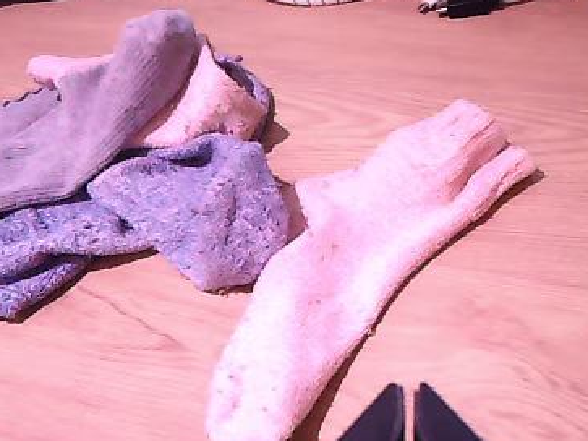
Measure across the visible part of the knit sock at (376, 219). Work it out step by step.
True size: about 20.7 cm
Edges: (209, 407), (477, 107)
Size in the image = sqrt((477 - 209)^2 + (407 - 107)^2) = 402 px
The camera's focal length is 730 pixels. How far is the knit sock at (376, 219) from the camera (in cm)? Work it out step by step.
Distance from the camera = focal length * true size / size in the image = 730 * 20.7 / 402 = 37.6 cm
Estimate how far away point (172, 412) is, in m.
0.342
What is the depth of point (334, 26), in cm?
55.3
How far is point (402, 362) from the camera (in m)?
0.339
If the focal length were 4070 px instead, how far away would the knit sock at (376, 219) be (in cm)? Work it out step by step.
Distance from the camera = focal length * true size / size in the image = 4070 * 20.7 / 402 = 209.6 cm
